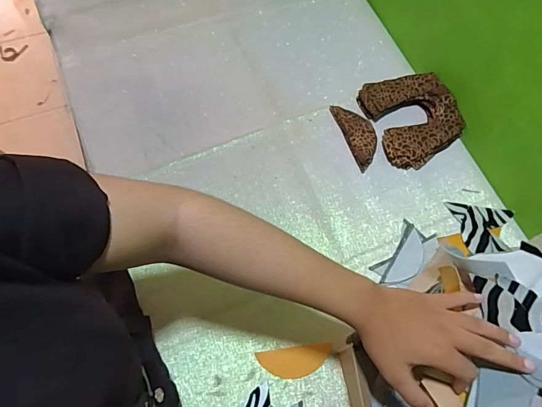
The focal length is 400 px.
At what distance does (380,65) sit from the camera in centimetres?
75.1

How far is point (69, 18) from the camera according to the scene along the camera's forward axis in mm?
748

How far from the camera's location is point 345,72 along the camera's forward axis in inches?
29.11

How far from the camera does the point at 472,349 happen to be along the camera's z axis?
36.3 cm

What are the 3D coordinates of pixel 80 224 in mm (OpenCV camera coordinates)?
(-127, 14, 264)

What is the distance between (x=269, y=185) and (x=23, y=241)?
0.433m

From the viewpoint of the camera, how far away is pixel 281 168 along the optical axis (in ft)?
2.127

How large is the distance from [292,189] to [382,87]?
0.248m

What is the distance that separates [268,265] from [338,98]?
0.451m

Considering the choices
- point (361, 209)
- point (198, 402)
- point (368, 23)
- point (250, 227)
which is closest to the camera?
point (250, 227)

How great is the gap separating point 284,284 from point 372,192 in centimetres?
33.5

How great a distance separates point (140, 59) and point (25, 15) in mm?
1319

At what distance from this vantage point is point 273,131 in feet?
2.230

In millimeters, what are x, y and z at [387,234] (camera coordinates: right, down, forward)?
(180, 48, 613)

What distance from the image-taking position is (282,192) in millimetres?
634

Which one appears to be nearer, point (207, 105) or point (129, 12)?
point (207, 105)

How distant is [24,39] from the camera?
64.06 inches

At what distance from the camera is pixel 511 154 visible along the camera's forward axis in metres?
0.597

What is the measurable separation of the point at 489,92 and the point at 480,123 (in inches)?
2.02

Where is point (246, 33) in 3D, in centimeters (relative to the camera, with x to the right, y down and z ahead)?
(-4.7, -32.9, 76.9)

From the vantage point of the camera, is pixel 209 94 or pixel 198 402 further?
pixel 209 94

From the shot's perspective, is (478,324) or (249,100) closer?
(478,324)

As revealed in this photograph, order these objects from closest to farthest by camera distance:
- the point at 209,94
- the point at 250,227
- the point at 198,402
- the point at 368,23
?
1. the point at 250,227
2. the point at 198,402
3. the point at 209,94
4. the point at 368,23
